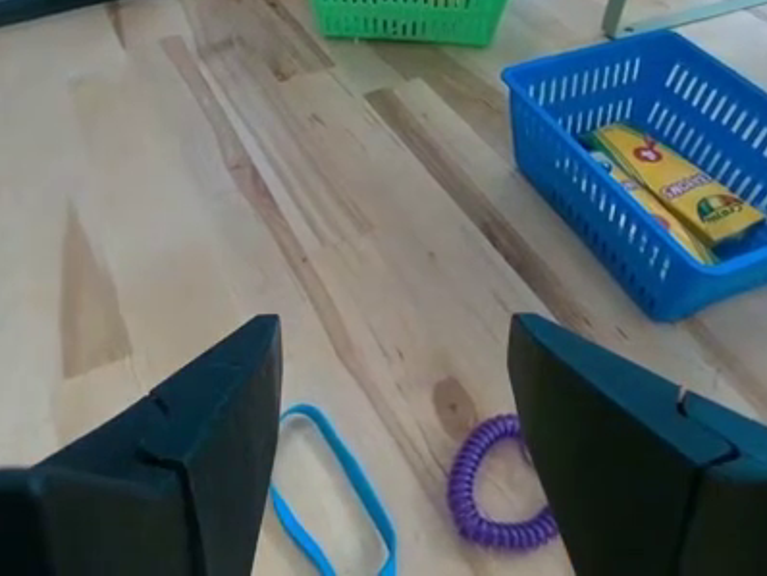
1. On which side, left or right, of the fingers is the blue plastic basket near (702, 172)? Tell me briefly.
Confirmed: right.
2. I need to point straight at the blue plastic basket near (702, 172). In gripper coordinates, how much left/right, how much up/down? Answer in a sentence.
The gripper should go 176 mm right and 33 mm down.
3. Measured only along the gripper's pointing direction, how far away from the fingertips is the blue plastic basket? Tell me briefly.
Looks like 223 mm.
